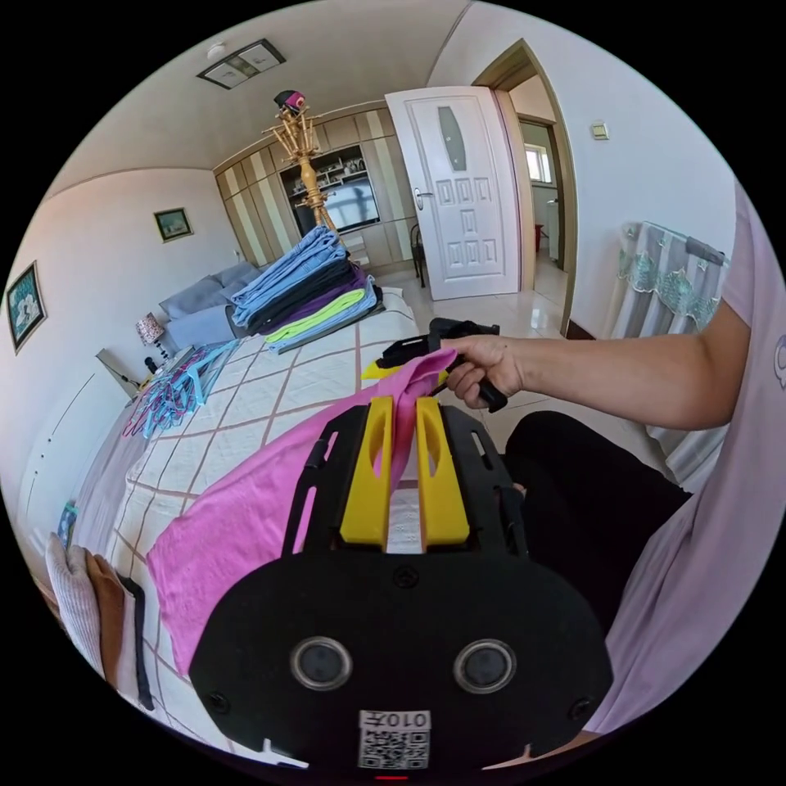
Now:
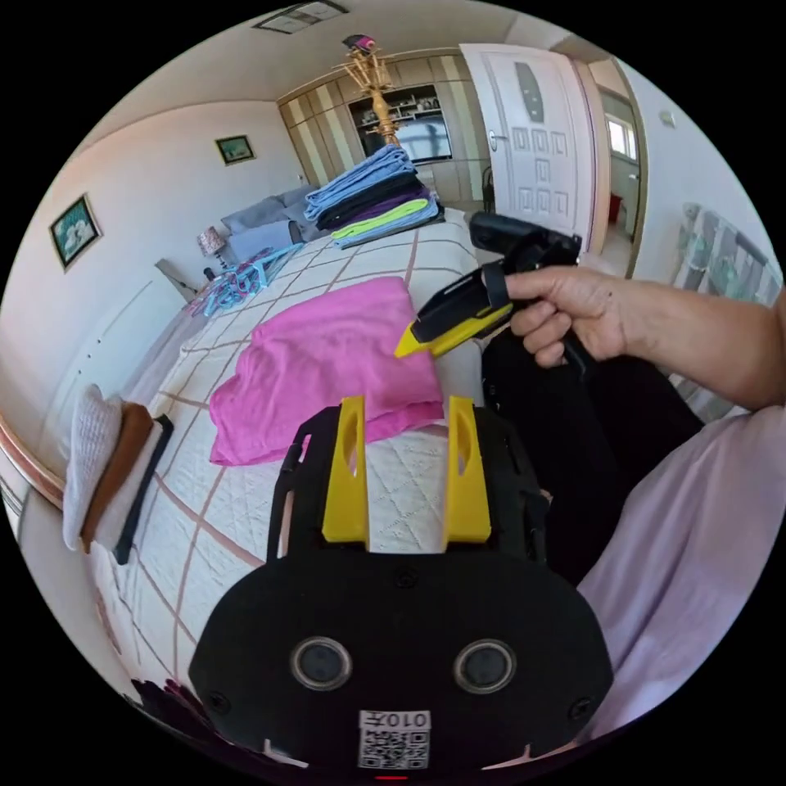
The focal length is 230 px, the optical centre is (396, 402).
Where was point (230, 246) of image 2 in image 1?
[169, 334]
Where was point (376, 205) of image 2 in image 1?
[309, 302]
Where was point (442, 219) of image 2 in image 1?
[382, 307]
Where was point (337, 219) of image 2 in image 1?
[269, 323]
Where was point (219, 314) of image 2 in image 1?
[158, 435]
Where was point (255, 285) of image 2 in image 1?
[192, 400]
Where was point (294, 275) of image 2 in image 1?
[231, 391]
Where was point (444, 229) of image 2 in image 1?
[386, 323]
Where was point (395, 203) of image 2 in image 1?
[330, 297]
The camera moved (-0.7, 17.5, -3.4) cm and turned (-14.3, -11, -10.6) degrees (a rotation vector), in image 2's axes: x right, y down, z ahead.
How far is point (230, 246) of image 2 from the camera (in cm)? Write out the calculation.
Same point in image 1: (169, 334)
Lens distortion: too large to triangulate
Depth by eye ~ 169.4 cm
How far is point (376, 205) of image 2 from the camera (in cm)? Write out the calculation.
Same point in image 1: (309, 302)
Lens distortion: too large to triangulate
Depth by eye ~ 62.2 cm
